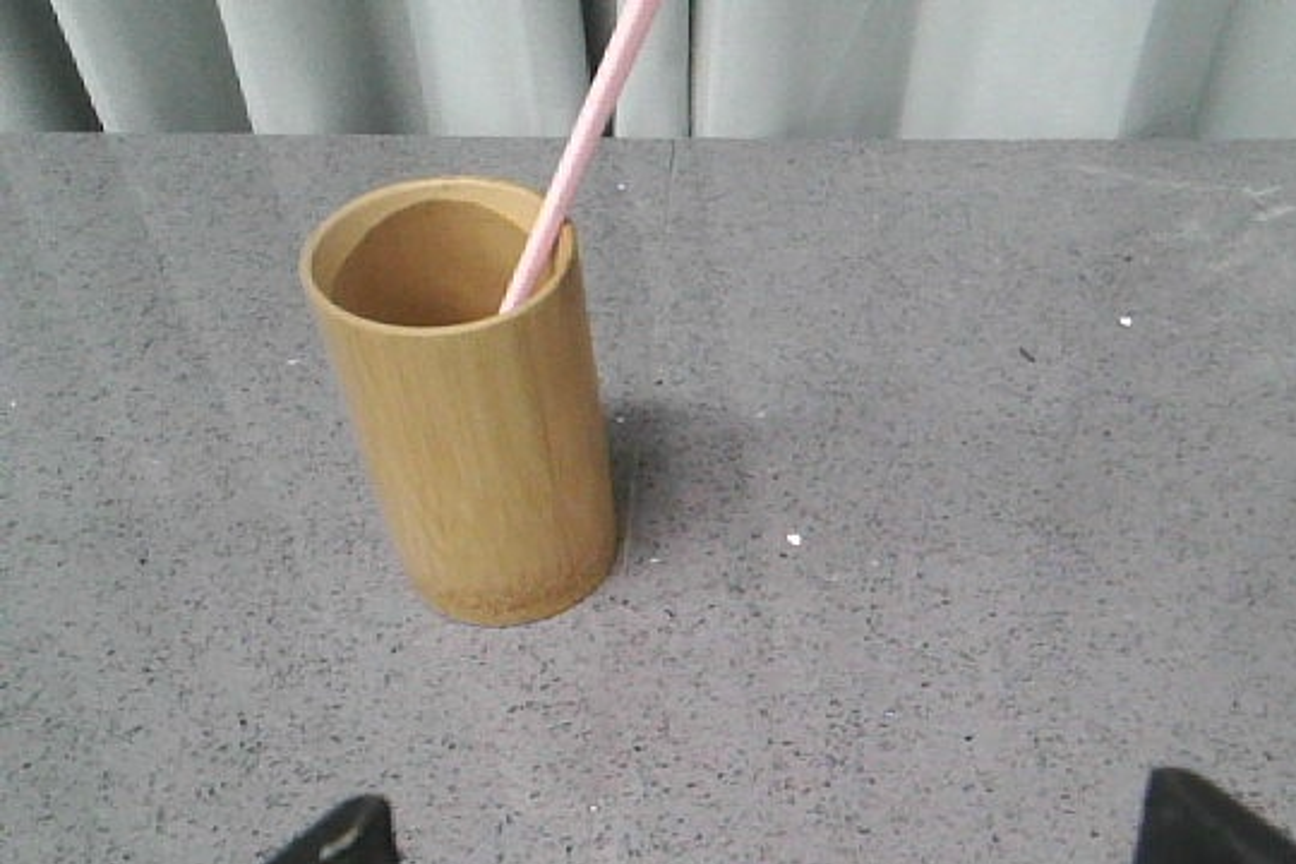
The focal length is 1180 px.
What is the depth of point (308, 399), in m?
0.49
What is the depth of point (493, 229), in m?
0.37
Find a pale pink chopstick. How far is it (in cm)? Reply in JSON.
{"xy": [627, 49], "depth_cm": 32.2}
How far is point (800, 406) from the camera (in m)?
0.49
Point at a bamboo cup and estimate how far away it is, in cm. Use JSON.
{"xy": [471, 402], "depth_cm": 33.2}
